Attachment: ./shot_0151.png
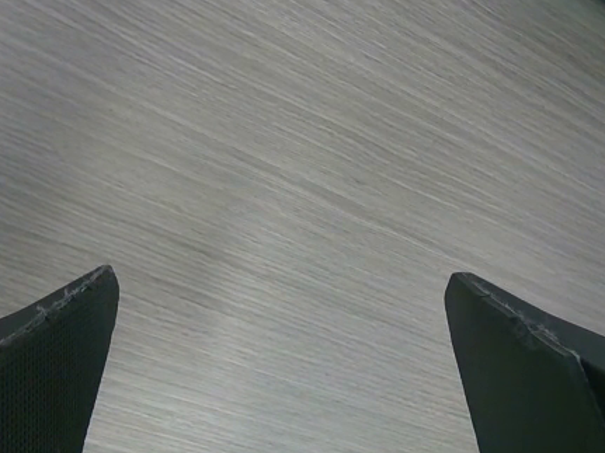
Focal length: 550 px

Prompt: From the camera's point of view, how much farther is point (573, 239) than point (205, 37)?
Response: 0.092 m.

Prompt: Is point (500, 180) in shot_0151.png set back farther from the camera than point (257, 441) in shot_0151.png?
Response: Yes.

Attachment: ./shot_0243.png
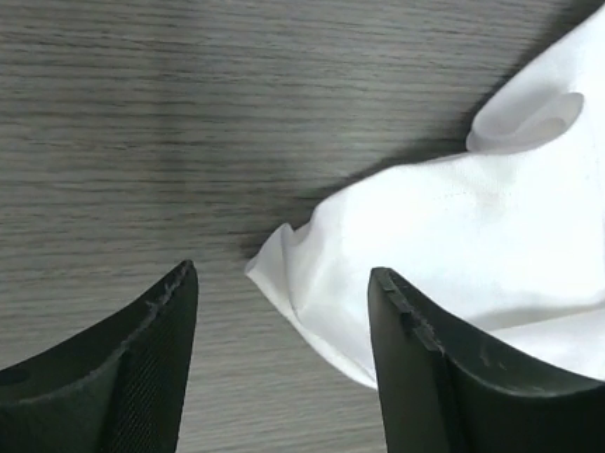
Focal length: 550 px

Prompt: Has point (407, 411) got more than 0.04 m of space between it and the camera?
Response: Yes.

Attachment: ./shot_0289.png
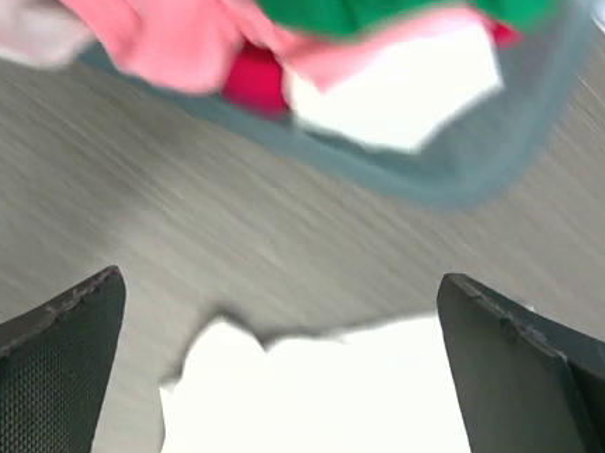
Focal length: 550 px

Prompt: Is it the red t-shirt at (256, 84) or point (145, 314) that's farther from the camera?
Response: Point (145, 314).

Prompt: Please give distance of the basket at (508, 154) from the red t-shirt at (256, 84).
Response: 0.221 m.

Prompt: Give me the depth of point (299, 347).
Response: 0.399 m.

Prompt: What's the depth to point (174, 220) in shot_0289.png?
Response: 0.359 m.

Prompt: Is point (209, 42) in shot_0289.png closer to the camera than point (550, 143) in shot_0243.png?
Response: No.

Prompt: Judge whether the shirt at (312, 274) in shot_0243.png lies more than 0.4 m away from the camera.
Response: No.

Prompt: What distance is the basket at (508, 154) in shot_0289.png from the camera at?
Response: 0.428 m.

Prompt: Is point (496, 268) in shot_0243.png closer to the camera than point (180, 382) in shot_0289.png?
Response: Yes.

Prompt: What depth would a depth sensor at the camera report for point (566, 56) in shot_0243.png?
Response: 0.169 m.

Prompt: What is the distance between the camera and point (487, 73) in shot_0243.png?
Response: 0.177 m.

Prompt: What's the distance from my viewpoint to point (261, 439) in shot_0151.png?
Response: 0.350 m.

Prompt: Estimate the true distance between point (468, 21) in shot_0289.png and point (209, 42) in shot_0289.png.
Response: 0.156 m.

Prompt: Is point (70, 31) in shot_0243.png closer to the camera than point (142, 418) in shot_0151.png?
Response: Yes.

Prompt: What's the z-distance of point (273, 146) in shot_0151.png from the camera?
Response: 0.365 m.

